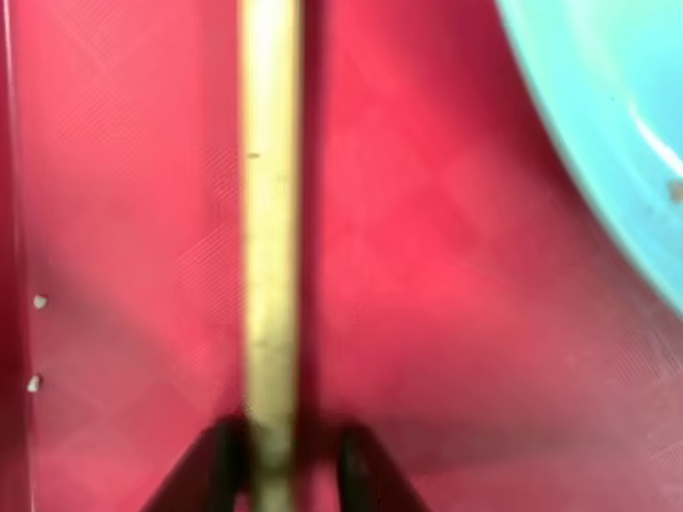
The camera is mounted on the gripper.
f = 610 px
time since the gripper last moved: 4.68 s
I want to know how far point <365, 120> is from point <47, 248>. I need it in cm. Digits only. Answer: 4.9
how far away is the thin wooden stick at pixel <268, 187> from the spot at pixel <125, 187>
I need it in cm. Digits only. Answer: 2.1
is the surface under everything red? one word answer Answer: yes
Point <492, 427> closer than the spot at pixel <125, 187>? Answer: no
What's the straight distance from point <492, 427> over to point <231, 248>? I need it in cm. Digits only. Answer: 5.3
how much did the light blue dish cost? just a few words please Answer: can't tell from the photo
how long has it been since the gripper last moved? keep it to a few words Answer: 4.68 s
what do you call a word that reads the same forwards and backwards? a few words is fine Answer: a palindrome
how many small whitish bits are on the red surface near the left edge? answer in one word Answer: two
